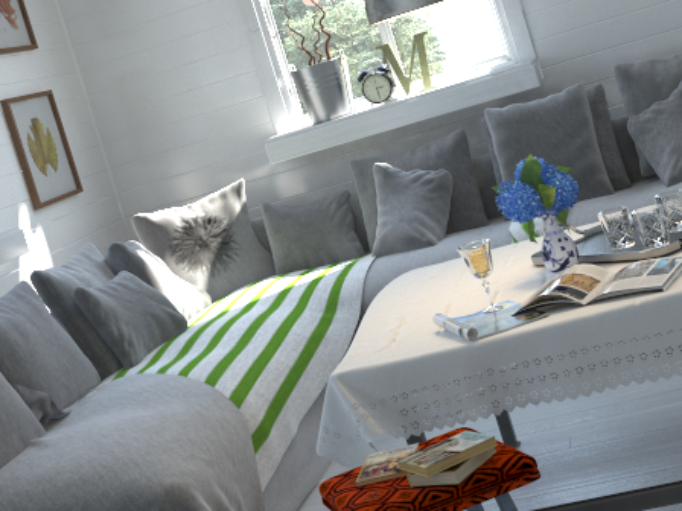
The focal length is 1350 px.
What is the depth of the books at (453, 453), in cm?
303.7
